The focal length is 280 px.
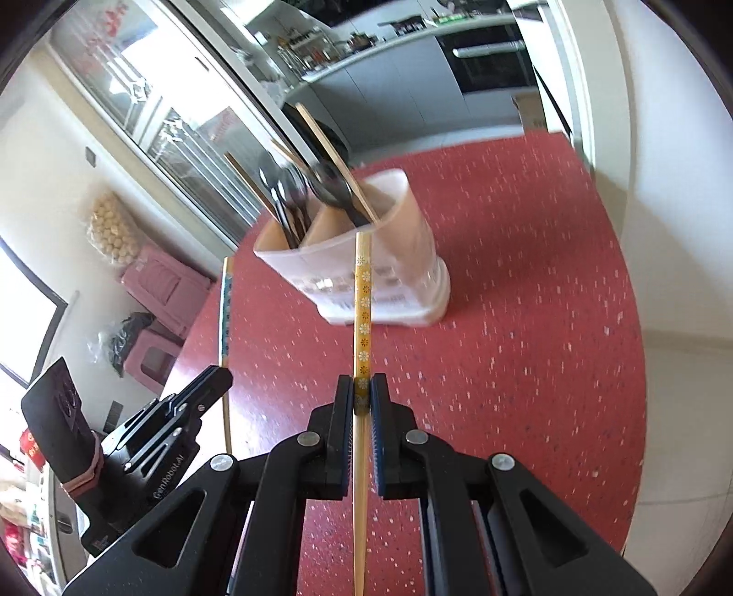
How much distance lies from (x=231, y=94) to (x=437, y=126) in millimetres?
1621

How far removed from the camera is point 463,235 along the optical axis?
314 mm

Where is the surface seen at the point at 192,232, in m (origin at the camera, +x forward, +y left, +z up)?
(1.081, 0.755, 0.364)

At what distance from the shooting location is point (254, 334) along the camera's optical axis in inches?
16.41

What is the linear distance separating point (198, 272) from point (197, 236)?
40.9 centimetres

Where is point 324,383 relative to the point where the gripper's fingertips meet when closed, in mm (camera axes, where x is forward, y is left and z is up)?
(170, 39, -39)

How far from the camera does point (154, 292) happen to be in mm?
1224

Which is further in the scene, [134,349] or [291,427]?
[134,349]

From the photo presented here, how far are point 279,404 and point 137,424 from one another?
7.02 inches

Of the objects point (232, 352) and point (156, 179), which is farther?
point (156, 179)

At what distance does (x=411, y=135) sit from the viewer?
68.62 inches

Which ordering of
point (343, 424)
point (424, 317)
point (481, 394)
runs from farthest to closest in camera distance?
point (424, 317)
point (481, 394)
point (343, 424)

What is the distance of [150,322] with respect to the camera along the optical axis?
127.8 cm

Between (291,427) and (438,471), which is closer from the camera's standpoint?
(438,471)

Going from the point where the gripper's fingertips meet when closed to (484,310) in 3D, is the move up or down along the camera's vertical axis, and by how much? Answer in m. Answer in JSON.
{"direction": "up", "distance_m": 0.039}

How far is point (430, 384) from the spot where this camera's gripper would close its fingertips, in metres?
0.129

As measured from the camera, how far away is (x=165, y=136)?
0.642m

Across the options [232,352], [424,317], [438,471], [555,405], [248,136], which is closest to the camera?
[438,471]

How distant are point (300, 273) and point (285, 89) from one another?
232.5cm

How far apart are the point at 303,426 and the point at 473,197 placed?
357 mm

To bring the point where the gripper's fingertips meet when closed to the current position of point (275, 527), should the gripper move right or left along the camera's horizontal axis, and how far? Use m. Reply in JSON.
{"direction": "left", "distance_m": 0.019}

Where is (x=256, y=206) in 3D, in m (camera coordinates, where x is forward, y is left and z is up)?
(0.879, 0.355, 0.367)

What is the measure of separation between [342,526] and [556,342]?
247 millimetres

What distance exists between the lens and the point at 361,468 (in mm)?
106

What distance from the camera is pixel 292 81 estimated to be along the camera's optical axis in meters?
1.705

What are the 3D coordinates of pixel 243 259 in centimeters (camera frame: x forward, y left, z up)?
(60.6, 26.9, 12.4)

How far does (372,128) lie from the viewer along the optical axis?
1.802m
